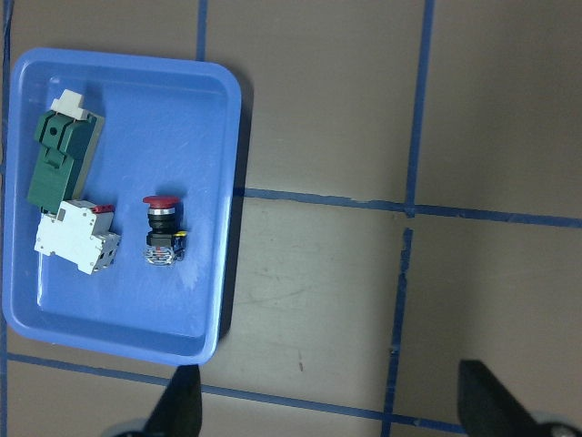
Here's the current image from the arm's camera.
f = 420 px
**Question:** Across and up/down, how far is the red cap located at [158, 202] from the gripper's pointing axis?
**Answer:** left by 0.161 m / up by 0.042 m

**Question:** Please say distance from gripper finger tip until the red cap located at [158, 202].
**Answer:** about 0.346 m

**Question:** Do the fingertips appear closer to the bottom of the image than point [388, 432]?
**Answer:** no

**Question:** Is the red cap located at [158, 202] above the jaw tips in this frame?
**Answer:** yes

